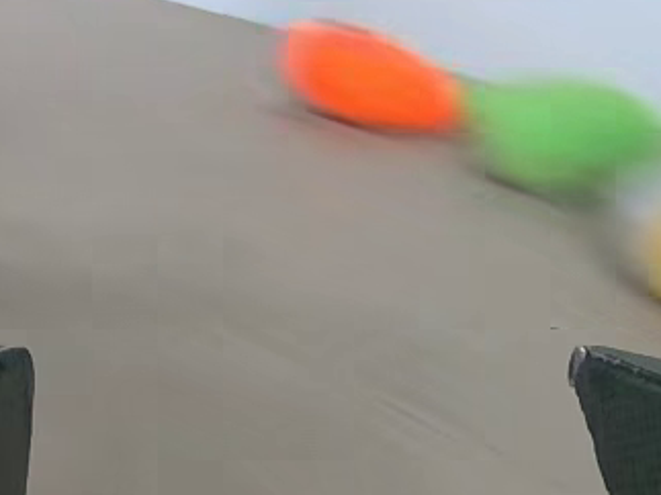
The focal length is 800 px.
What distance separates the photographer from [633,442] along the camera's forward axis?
3.65 inches

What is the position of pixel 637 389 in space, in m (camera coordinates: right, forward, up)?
(0.033, 0.091, -0.016)

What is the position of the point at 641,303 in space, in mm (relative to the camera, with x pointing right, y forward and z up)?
(125, 342, -23)

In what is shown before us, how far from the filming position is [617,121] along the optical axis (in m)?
0.432

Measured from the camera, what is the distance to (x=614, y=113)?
43.1 cm

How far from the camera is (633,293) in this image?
34.8 cm

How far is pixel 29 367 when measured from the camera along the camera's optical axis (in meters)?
0.096

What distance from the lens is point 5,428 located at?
82 millimetres

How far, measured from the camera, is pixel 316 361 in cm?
26.4

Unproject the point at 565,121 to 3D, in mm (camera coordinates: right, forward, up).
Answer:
(119, 436, 64)

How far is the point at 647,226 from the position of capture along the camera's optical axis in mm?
335

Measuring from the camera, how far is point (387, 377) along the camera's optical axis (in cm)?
26.2
